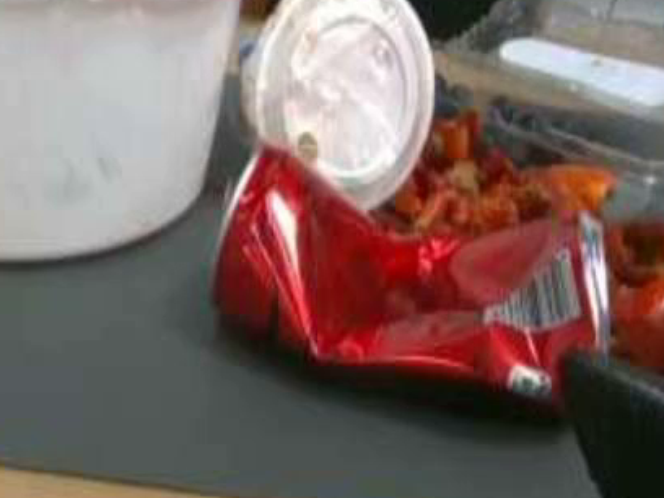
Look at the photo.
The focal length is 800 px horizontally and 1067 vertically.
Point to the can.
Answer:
(x=406, y=288)
